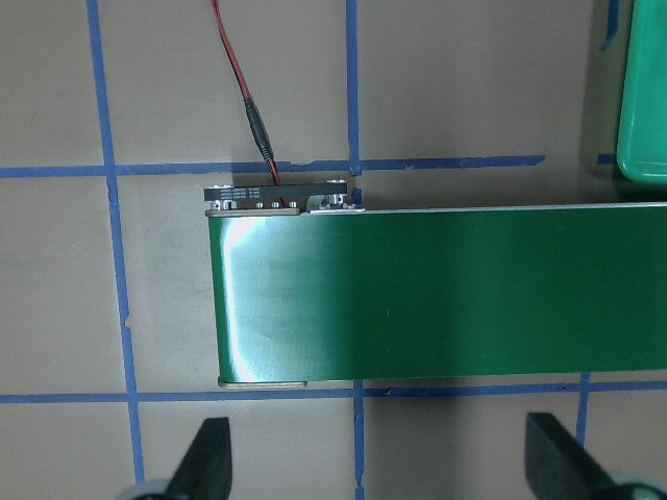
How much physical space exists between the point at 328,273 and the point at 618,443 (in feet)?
1.26

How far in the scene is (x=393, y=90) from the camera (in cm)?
46.2

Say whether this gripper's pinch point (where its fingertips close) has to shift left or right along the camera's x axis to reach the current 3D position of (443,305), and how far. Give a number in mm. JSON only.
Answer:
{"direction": "right", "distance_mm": 81}

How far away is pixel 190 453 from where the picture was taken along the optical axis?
123 mm

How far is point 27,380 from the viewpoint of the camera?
516 millimetres

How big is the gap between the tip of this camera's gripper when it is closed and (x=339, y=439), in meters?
0.40

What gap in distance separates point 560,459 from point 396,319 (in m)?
0.31

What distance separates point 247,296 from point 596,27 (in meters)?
0.41

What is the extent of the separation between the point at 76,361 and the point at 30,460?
134 mm

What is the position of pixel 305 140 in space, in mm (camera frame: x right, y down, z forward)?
(-31, -106, 470)

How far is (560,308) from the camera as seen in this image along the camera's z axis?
427 millimetres

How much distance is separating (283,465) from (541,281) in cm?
33.6

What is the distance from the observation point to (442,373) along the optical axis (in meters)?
0.44

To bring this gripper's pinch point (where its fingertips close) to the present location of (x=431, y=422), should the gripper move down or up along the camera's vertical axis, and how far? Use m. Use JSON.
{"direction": "down", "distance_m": 0.130}

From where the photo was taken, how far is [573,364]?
1.434 feet

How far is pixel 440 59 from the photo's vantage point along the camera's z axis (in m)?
0.46

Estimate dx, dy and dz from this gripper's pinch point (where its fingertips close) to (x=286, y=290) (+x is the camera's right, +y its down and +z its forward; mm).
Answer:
(-57, -23, 262)

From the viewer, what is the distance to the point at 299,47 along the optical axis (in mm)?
454

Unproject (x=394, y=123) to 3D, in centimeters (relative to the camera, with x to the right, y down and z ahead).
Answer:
(5.5, -12.2, 46.8)

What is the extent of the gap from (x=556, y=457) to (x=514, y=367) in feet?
1.09

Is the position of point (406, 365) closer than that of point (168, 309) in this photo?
Yes

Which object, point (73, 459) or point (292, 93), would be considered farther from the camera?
point (73, 459)

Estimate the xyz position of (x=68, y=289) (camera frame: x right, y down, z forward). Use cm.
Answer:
(-27.9, 4.1, 49.7)

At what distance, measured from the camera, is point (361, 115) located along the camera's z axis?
46.6 cm
